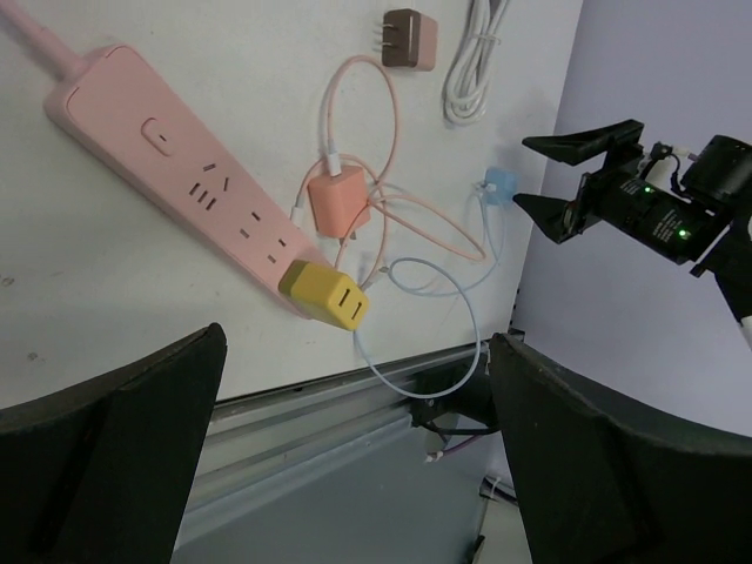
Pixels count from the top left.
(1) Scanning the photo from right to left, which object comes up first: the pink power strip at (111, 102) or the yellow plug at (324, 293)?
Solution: The yellow plug
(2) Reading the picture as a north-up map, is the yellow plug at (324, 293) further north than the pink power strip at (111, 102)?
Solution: No
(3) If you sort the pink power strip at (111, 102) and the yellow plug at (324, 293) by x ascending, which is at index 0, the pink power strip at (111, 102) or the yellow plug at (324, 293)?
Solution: The pink power strip
